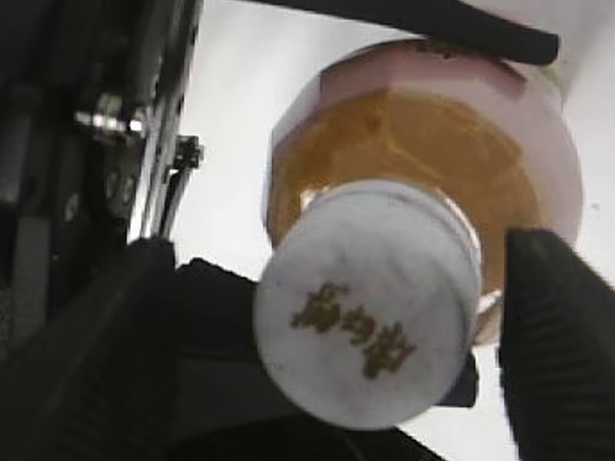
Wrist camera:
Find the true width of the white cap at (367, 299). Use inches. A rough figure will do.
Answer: 1 inch
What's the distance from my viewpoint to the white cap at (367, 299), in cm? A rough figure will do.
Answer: 11 centimetres
